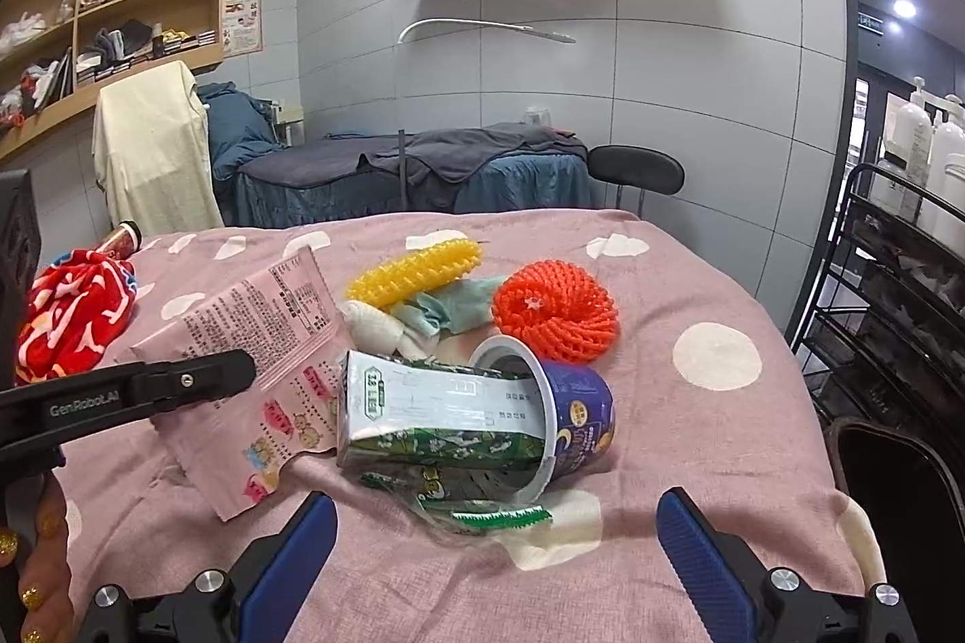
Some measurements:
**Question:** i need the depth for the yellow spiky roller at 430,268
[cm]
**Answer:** 27.6

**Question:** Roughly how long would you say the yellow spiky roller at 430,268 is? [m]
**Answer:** 0.097

